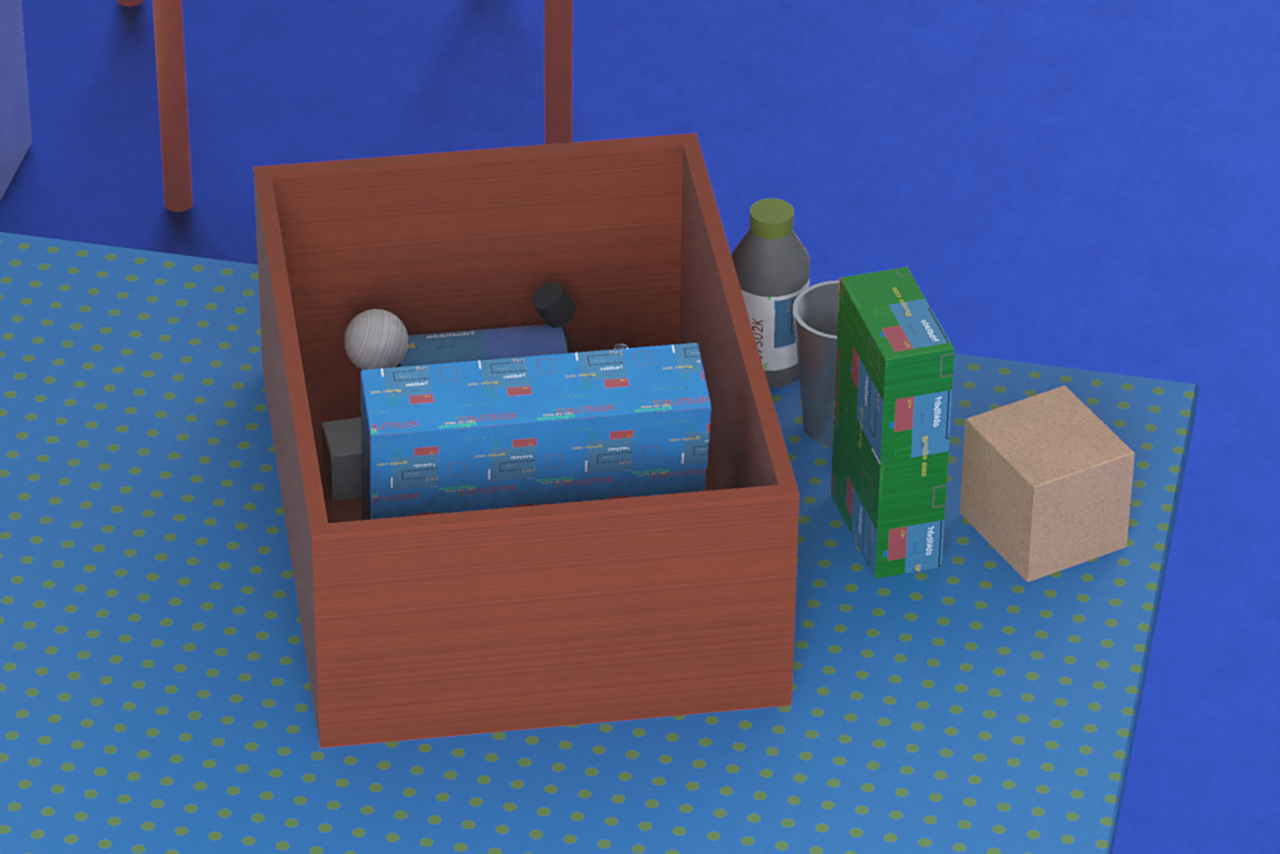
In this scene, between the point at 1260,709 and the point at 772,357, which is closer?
the point at 772,357

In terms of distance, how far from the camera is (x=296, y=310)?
11.196 feet

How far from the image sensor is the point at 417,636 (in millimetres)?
3095

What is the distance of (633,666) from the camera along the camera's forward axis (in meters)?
3.136

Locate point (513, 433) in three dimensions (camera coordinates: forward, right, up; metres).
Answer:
(3.145, -0.079, -0.004)

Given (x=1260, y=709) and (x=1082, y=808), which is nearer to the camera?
(x=1082, y=808)

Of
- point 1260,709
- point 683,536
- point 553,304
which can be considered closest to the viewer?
point 683,536

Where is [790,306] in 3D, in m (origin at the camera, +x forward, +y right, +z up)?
(3.405, 0.102, 0.082)

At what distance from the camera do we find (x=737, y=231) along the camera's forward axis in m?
4.890

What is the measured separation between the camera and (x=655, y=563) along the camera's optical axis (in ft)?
10.133

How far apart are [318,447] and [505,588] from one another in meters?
0.336

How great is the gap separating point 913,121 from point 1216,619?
82.0 centimetres

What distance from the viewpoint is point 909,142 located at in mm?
5016

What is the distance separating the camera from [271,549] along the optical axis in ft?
10.814

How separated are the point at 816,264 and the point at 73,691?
1.779 metres

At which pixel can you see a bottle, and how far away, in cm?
(773, 285), 339.0 cm

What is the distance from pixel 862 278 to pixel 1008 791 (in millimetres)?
357

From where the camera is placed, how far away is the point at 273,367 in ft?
10.858

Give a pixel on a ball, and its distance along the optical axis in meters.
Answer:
(376, 340), 3.320 meters
